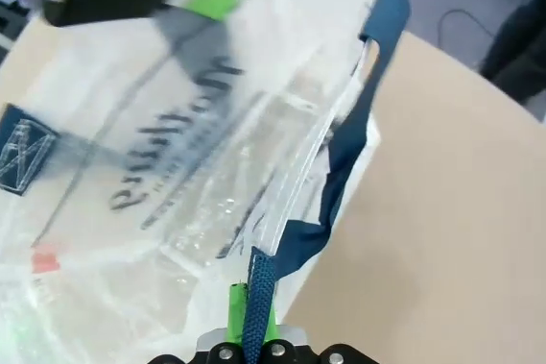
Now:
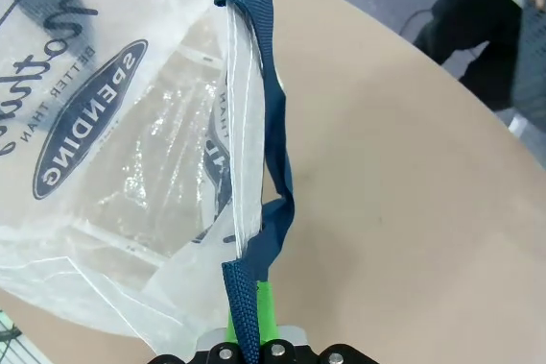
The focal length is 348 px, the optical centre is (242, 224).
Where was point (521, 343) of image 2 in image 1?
out of view
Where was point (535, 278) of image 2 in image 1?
out of view
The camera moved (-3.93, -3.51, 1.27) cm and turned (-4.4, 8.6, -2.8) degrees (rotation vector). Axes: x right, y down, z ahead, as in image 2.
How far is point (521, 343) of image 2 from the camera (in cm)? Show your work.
Same point in image 1: out of view, so can't triangulate
Depth ≈ 32.5 cm
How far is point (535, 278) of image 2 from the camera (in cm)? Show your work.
Same point in image 1: out of view, so can't triangulate
Depth ≈ 31.9 cm
